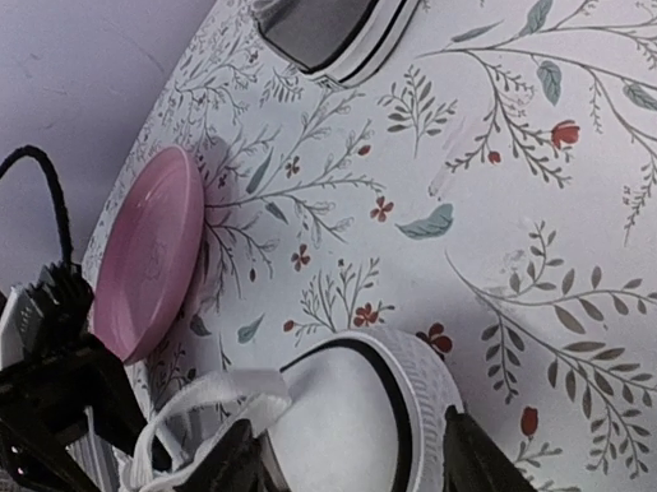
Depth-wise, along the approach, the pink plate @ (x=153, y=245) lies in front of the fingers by 25.8 cm.
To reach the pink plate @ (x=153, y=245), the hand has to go left.
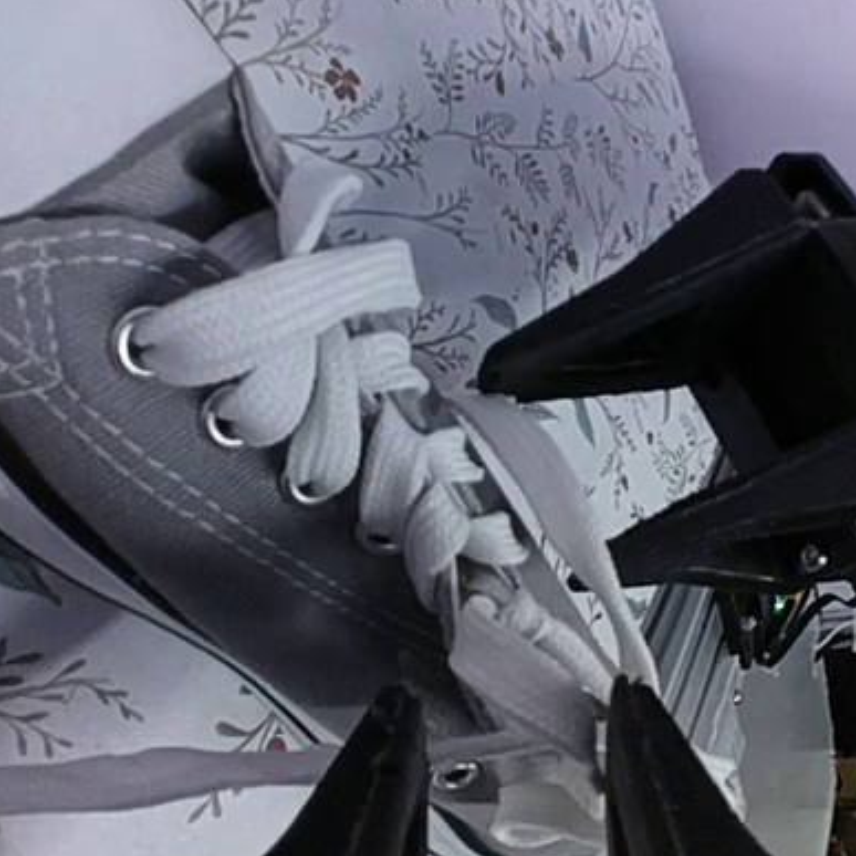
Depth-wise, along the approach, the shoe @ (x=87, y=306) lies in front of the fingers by 1.1 cm.
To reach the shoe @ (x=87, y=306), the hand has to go left.
